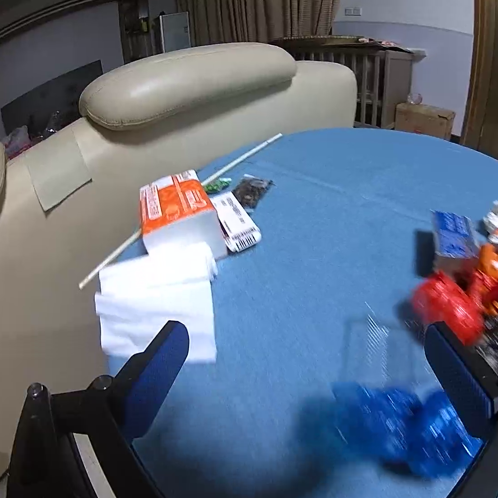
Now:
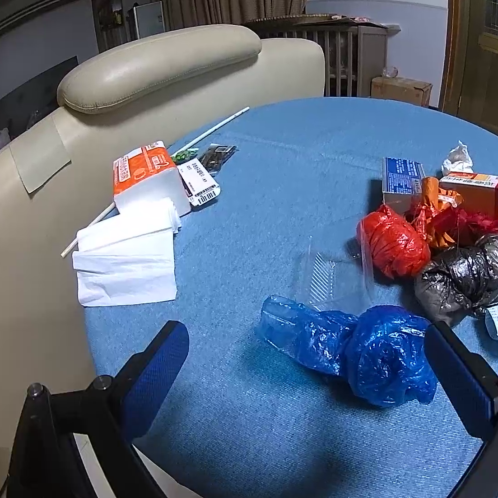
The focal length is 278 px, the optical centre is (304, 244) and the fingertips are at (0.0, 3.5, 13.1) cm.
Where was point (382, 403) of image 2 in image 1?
[434, 478]
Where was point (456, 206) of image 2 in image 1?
out of view
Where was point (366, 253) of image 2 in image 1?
[425, 325]
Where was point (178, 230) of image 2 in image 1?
[215, 278]
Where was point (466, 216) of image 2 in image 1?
out of view
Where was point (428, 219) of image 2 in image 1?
[483, 289]
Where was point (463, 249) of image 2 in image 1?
out of view
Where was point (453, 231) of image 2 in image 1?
out of view
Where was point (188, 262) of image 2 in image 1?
[227, 319]
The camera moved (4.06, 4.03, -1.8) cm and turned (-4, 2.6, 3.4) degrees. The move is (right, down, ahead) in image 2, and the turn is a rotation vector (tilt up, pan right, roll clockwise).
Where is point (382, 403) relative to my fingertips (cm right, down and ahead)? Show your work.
In image 1: (434, 478)
Lens distortion: too large to triangulate
Depth ≈ 14.9 cm
Right of the camera ≈ 4.9 cm
Down from the camera ≈ 10.0 cm
From the fingertips = (right, down, depth) - fingertips = (4.9, 10.0, 14.9) - (0.0, 3.5, 13.1) = (4.9, 6.5, 1.8) cm
Between the fingers? no
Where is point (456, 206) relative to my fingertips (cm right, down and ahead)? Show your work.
In image 1: out of view, so can't triangulate
Depth ≈ 25.2 cm
Right of the camera ≈ 15.6 cm
Down from the camera ≈ -3.9 cm
From the fingertips = (right, down, depth) - fingertips = (15.6, -3.9, 25.2) - (0.0, 3.5, 13.1) = (15.6, -7.4, 12.1) cm
Between the fingers? no
